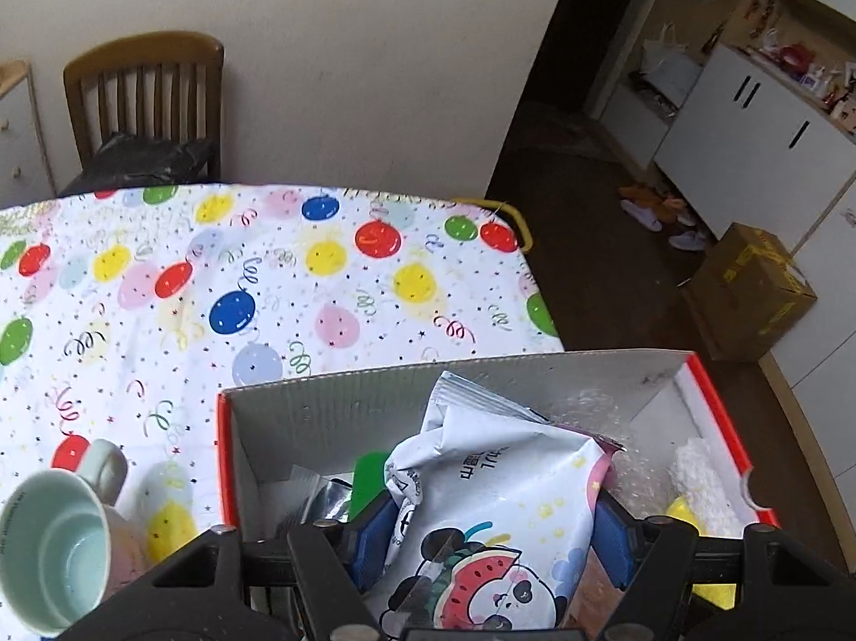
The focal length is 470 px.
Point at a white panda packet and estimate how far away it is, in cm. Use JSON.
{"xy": [492, 508], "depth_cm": 13.5}
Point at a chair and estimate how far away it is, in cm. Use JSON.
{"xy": [145, 97], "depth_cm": 68.8}
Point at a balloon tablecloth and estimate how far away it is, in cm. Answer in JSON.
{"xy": [248, 284], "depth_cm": 34.4}
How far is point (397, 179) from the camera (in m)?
1.162
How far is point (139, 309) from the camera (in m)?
0.298
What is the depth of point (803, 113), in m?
1.304
